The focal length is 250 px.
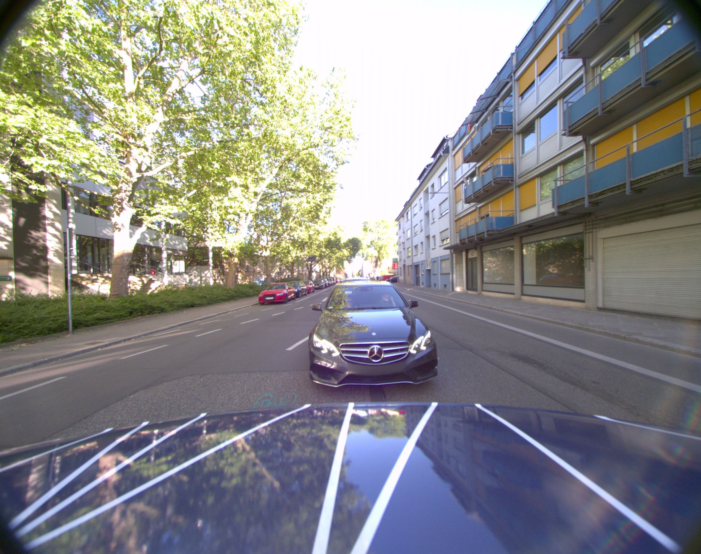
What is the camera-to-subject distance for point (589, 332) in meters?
6.72

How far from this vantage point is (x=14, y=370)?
16.7ft

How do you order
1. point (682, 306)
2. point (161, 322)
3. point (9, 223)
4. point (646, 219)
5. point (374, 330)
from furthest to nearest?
point (9, 223) > point (161, 322) > point (646, 219) > point (682, 306) > point (374, 330)

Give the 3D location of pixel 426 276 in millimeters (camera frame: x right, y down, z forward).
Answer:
(9116, -367, 30117)

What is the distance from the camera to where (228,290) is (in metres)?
18.0

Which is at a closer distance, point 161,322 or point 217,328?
point 217,328

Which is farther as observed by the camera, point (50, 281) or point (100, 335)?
point (50, 281)

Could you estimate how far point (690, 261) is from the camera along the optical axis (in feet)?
21.0

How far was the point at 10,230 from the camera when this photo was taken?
12.0 metres

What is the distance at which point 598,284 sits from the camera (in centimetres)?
879

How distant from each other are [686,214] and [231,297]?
67.6 feet

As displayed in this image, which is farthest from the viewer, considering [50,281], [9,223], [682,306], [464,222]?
[464,222]

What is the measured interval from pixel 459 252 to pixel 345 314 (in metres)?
18.2

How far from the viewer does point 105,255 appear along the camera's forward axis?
74.6ft

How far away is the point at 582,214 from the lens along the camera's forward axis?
333 inches

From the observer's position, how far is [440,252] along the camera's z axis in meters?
24.5

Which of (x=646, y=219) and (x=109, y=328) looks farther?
(x=109, y=328)

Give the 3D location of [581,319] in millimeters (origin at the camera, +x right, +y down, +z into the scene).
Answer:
(7726, 1326, 8277)

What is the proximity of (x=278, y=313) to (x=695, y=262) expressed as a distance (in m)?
14.1

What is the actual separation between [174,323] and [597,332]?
46.7 feet

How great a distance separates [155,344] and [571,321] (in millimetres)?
12934

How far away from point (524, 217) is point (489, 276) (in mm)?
5167

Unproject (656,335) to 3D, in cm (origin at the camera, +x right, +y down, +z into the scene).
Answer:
(751, 136, 607)
